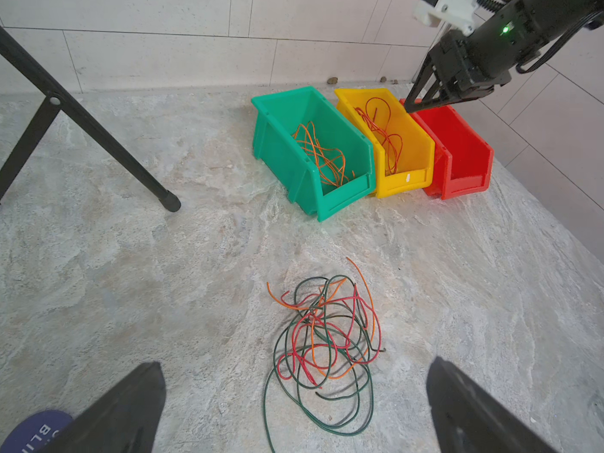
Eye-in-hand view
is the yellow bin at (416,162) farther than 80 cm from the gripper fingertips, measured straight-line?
No
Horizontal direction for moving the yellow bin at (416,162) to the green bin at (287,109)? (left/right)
Left
